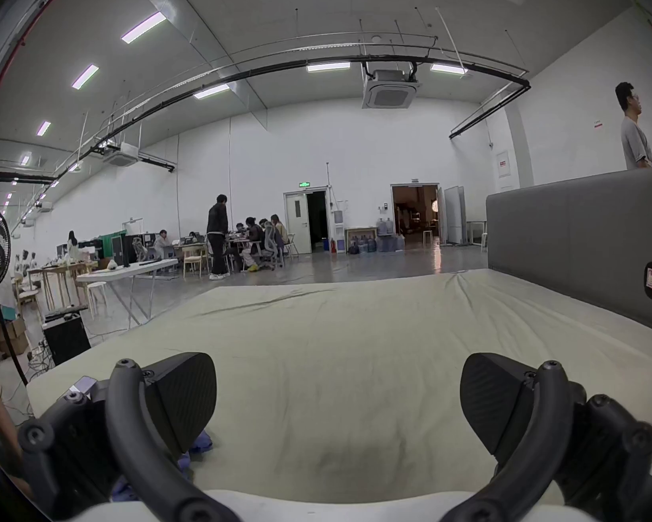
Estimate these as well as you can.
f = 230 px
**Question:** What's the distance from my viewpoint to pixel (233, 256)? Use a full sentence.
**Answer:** The depth of pixel (233, 256) is 196.4 inches.

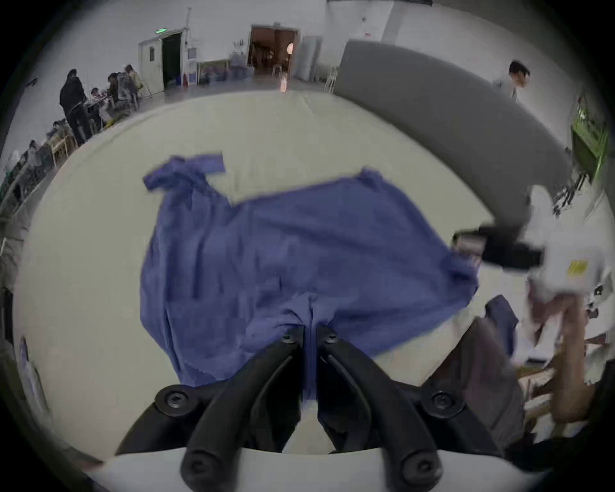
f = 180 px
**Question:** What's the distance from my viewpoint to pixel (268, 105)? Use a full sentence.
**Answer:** The depth of pixel (268, 105) is 24.6 inches.

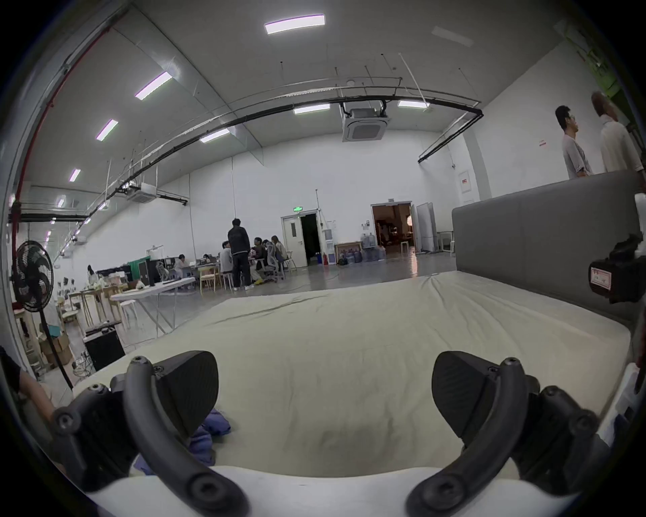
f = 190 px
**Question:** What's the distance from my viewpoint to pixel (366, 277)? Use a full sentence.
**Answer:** The depth of pixel (366, 277) is 166.5 inches.

